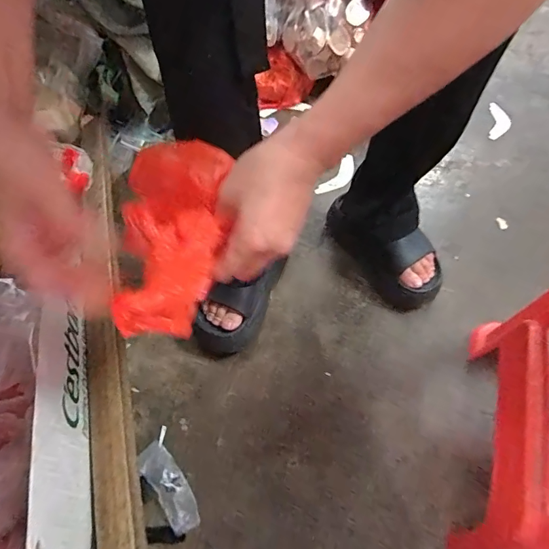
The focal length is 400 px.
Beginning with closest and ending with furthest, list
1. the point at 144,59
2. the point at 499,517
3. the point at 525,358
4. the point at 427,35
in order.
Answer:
the point at 427,35
the point at 499,517
the point at 525,358
the point at 144,59

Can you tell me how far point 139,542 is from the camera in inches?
15.30

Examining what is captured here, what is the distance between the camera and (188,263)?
270mm

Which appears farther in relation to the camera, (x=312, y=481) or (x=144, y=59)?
(x=144, y=59)

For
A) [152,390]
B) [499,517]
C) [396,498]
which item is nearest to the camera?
[499,517]

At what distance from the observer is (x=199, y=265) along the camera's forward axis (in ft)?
0.891

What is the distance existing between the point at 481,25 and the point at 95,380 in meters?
0.486

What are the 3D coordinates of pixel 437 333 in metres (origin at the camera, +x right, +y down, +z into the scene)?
(0.267, 0.097, 0.644)

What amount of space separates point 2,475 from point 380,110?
49.8 centimetres

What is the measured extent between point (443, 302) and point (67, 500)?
585 millimetres

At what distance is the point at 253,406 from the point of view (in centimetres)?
59.3

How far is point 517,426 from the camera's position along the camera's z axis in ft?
1.349

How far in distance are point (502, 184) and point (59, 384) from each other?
34.11 inches

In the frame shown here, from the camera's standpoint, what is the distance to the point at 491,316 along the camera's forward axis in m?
0.646

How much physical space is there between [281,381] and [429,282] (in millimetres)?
286

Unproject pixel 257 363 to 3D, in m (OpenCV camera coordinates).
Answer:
(-0.027, 0.142, 0.629)

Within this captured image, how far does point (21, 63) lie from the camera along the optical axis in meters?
0.253

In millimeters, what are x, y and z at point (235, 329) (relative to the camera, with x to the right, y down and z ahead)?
(-58, 83, 599)

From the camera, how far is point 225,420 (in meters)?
0.575

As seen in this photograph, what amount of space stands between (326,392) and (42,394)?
382mm

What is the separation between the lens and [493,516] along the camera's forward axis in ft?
1.298

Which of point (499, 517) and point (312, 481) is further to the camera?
point (312, 481)

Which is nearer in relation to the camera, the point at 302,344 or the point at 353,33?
the point at 302,344
